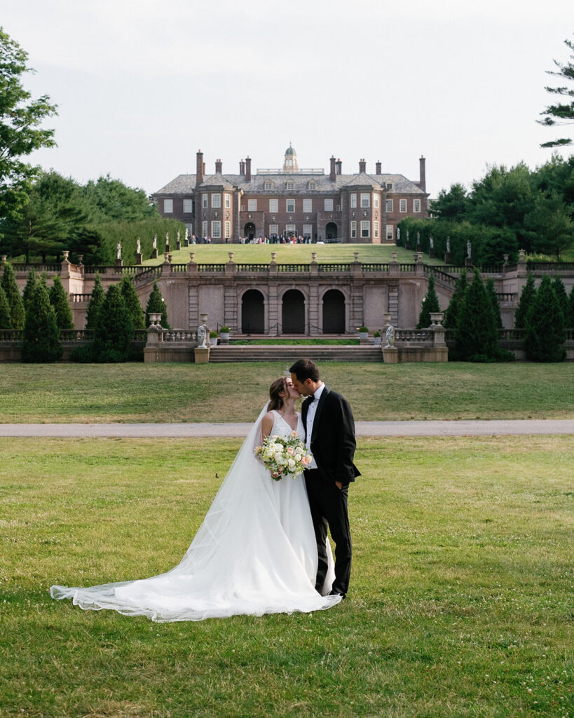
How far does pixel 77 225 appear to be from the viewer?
2795 inches

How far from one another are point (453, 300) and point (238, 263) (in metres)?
18.5

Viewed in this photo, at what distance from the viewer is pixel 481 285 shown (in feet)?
127

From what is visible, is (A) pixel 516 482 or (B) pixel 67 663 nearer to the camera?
(B) pixel 67 663

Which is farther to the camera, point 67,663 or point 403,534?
point 403,534

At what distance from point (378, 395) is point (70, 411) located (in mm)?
9393

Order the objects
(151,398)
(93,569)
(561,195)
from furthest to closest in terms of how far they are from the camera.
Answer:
(561,195)
(151,398)
(93,569)

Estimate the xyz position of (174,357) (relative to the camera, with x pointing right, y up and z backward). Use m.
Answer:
(-5.15, 0.08, -37.66)

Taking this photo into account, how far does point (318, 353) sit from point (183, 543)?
28.9 meters

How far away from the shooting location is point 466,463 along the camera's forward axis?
46.6ft

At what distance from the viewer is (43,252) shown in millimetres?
69125

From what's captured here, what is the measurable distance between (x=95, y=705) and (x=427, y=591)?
3183 mm

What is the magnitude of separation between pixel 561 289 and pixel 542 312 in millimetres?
7228

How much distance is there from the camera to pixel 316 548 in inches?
281

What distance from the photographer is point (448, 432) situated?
18531 mm

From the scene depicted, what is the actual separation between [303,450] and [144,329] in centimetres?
3269

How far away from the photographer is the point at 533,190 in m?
73.1

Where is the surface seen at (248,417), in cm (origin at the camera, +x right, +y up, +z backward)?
(-102, -155, -2188)

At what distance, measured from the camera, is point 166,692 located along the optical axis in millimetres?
4953

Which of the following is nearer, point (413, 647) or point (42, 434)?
point (413, 647)

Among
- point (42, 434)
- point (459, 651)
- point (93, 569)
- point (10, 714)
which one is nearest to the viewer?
point (10, 714)

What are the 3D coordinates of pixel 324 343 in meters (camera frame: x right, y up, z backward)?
(1.97, 0.84, -43.75)

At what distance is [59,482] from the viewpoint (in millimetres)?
12281
